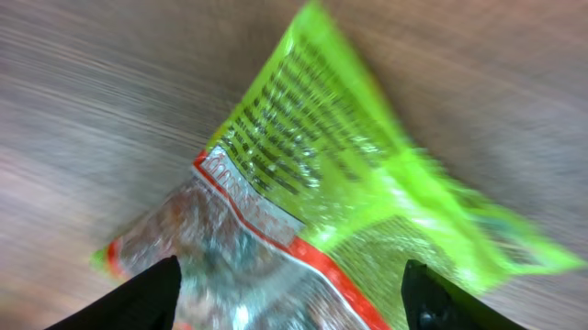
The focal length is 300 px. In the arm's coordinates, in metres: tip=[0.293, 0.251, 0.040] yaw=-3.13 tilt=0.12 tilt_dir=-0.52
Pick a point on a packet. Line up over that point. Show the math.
Packet: pixel (315, 202)
Spot straight below the gripper: (300, 212)
Gap right in the picture ≈ 0.006 m
Gap up in the picture ≈ 0.006 m
Picture right, in the arm's axes = (cos(yaw), sin(yaw)) = (cos(-3.13), sin(-3.13)) = (-1.000, -0.012)
Picture up, in the arm's axes = (-sin(yaw), cos(yaw)) = (0.012, -1.000)
Move = gap right * picture right + gap up * picture up = 0.006 * (-1.000, -0.012) + 0.006 * (0.012, -1.000) = (-0.006, -0.006) m
Target = tip + move = (0.293, 0.251) + (-0.006, -0.006) = (0.287, 0.245) m
Length of the move = sqrt((-0.006)^2 + (-0.006)^2) = 0.008 m
Lined up to begin with (within 0.02 m)? 0.008 < 0.02, so yes
